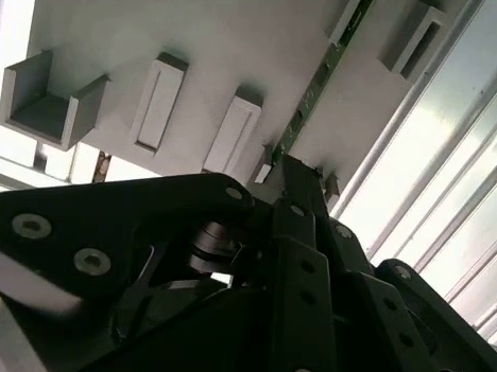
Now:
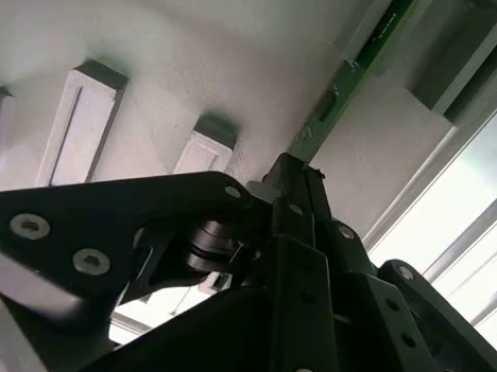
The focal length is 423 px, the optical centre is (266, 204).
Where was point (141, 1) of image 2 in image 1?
[197, 12]
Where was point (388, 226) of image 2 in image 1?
[374, 159]
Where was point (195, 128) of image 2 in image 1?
[236, 94]
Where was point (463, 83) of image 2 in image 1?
[410, 52]
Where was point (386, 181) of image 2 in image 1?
[369, 125]
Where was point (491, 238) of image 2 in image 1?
[451, 165]
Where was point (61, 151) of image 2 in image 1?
[146, 116]
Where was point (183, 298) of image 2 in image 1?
hidden
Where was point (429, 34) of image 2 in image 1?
[389, 20]
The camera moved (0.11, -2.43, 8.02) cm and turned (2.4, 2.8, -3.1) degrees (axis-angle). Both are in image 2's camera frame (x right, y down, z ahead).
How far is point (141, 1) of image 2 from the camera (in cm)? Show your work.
Match in image 1: (197, 12)
Lens distortion: small
Corrected for the turn = (197, 12) rotated by (-2.4, -2.8, 3.1) degrees = (187, 28)
Disparity in x = 187 − 141 = 46 px
Pixels from centre = 187 − 266 = -79 px
Depth = (focal length × move right − pixels from centre × move ahead) ÷ disparity = (423 × 0.11 − (-79) × 8.02) ÷ 46 = (46.53 − (-633.58)) ÷ 46 = 680.11 ÷ 46 = 14.8 cm
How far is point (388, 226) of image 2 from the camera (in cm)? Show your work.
Match in image 1: (374, 159)
Lens distortion: small
Corrected for the turn = (374, 159) rotated by (-2.4, -2.8, 3.1) degrees = (354, 183)
Disparity in y = 183 − 226 = -43 px
Pixels from centre = 183 − 204 = -21 px
Depth = (focal length × move down − pixels from centre × move ahead) ÷ disparity = (423 × (-2.43) − (-21) × 8.02) ÷ (-43) = (-1027.89 − (-168.42)) ÷ (-43) = -859.47 ÷ (-43) = 20.0 cm
